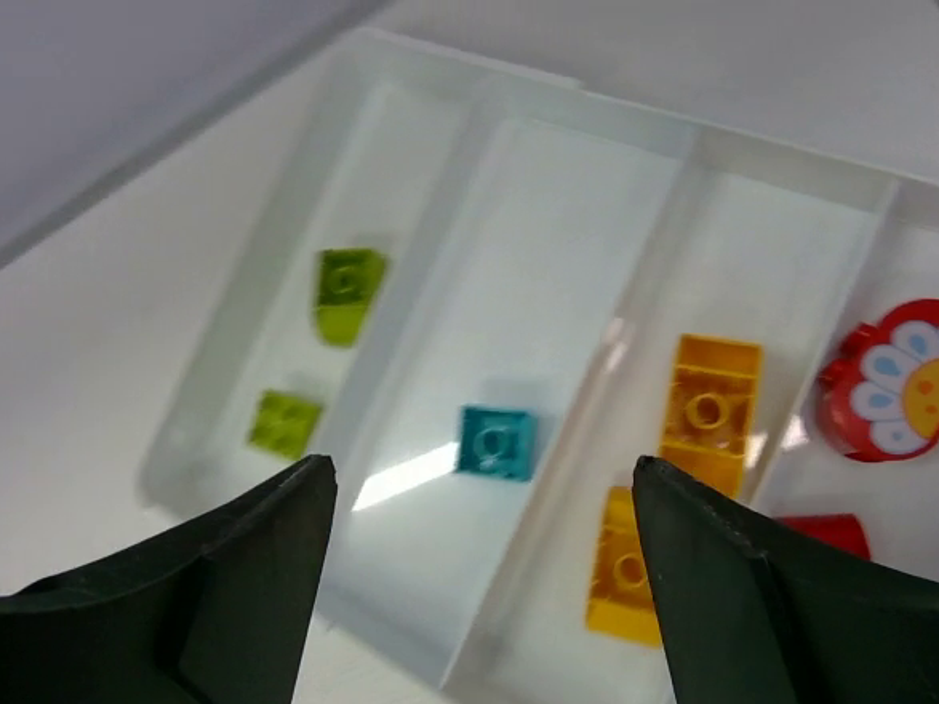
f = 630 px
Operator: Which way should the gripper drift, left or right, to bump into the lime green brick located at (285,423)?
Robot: left
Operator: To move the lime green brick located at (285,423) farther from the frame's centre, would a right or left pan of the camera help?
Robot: right
